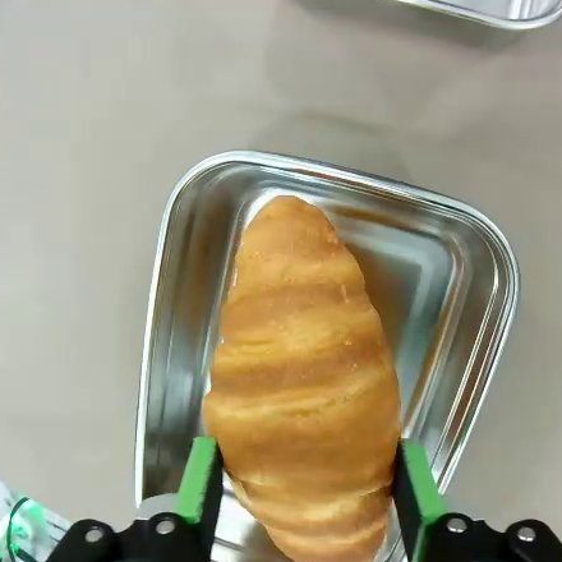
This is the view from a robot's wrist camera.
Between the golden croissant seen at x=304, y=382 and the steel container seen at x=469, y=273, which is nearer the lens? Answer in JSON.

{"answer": "golden croissant"}

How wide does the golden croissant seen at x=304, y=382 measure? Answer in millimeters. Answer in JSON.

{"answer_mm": 53}

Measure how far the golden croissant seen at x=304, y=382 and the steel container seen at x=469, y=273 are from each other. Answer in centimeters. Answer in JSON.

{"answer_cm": 11.2}

